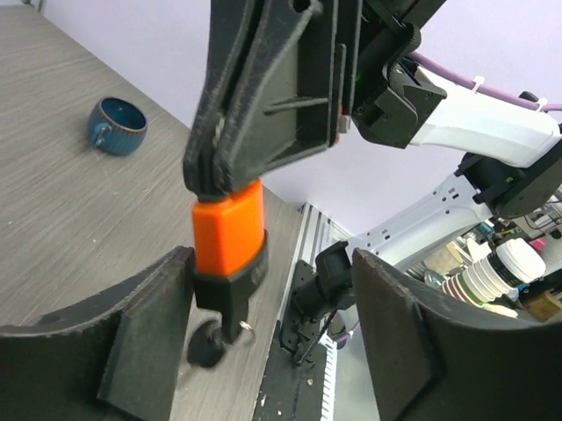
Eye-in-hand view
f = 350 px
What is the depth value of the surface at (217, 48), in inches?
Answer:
4.9 in
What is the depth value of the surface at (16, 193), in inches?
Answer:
16.6 in
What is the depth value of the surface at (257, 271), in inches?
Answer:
5.5 in
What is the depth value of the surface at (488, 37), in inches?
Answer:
23.7 in
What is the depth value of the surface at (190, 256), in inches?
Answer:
5.4 in
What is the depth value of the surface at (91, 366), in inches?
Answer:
2.6 in
